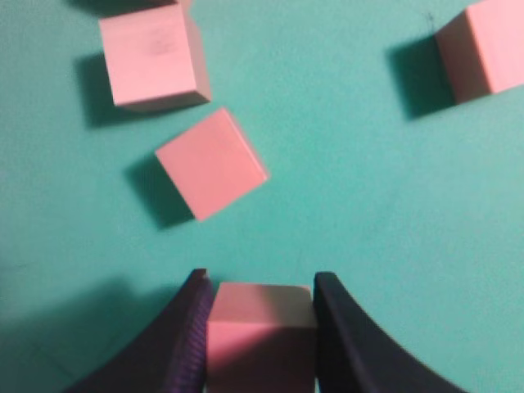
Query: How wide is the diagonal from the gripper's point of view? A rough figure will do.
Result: 3 centimetres
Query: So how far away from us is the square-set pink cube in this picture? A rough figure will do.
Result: 14 centimetres
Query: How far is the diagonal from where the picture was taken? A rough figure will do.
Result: 14 centimetres
